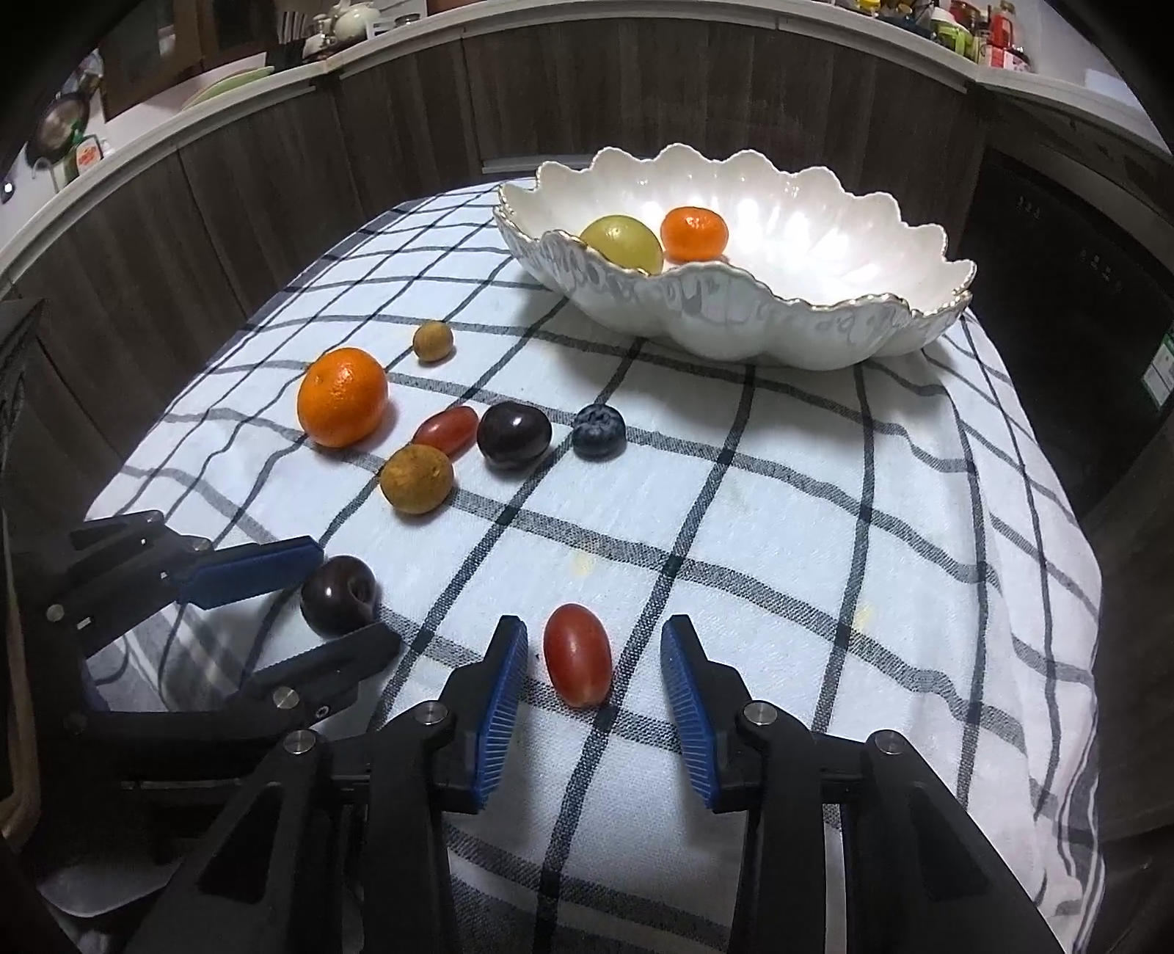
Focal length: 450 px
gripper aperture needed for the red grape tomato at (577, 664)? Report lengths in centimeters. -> 1.8 cm.
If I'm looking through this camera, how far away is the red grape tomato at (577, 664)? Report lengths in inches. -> 4.5 in.
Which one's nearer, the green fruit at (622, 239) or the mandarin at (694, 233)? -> The green fruit.
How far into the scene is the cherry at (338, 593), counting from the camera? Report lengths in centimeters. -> 12.4 cm.
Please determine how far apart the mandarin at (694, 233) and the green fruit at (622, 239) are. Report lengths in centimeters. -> 7.1 cm.
